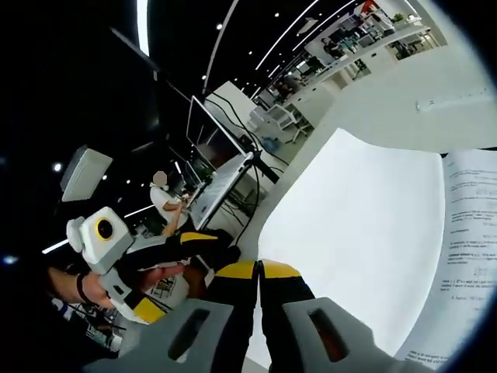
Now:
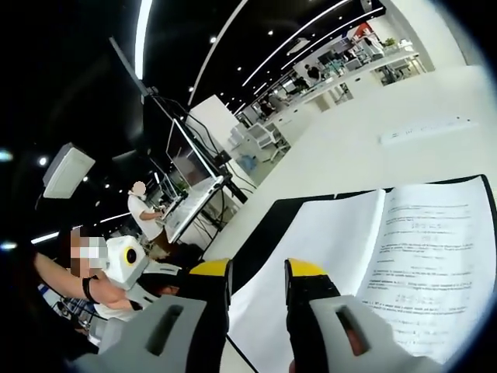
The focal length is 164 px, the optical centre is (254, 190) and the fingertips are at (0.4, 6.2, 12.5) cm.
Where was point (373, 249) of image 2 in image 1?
[445, 219]
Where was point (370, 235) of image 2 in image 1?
[439, 203]
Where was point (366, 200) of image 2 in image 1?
[424, 165]
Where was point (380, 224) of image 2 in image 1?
[445, 191]
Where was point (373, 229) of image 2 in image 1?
[440, 196]
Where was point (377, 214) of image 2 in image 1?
[440, 180]
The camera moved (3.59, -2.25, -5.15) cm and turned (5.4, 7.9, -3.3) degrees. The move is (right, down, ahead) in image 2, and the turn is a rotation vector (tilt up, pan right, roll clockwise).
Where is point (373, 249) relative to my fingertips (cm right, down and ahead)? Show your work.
In image 1: (445, 219)
Lens distortion: too large to triangulate
Depth by eye ≈ 14.6 cm
Right of the camera ≈ 14.0 cm
Down from the camera ≈ 7.0 cm
From the fingertips = (right, down, depth) − fingertips = (14.0, 7.0, 14.6) − (0.4, 6.2, 12.5) = (13.6, 0.8, 2.1) cm
Between the fingers? no
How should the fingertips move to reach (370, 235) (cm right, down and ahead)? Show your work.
In image 1: (439, 203)
Lens distortion: too large to triangulate
Depth by eye ≈ 16.3 cm
Right of the camera ≈ 14.6 cm
Down from the camera ≈ 5.7 cm
From the fingertips = (right, down, depth) − fingertips = (14.6, 5.7, 16.3) − (0.4, 6.2, 12.5) = (14.2, -0.5, 3.8) cm
Between the fingers? no
